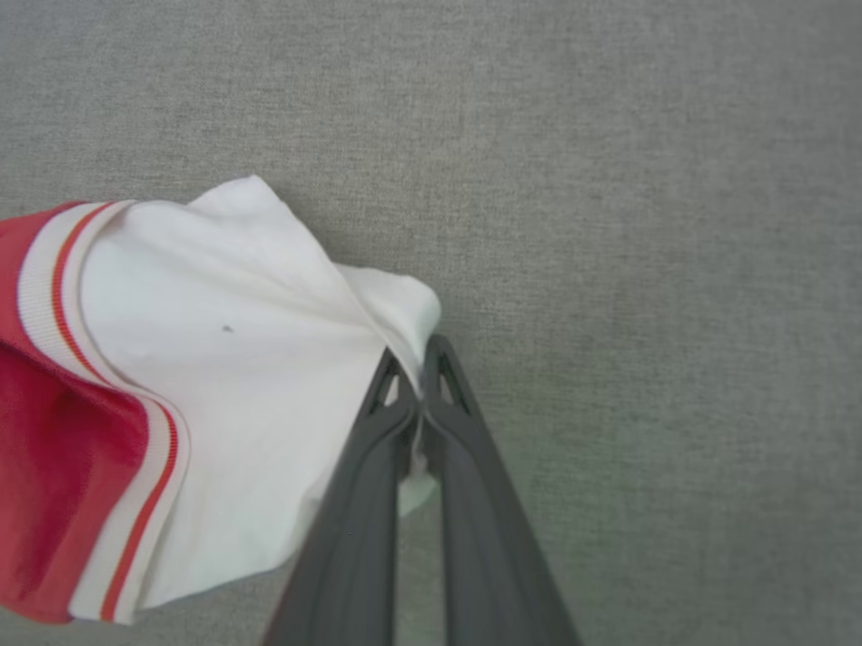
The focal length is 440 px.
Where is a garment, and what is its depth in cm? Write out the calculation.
Position in the image: (105, 355)
Edge pixels: (114, 203), (156, 604)
Apparent size = sqrt((156 - 114)^2 + (604 - 203)^2) = 403 px
True size ≈ 10.9 cm
Distance = focal length * true size / apparent size = 440 * 10.9 / 403 = 11.9 cm
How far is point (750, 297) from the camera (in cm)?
13.5
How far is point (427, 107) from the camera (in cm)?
15.6
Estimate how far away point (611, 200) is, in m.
0.144
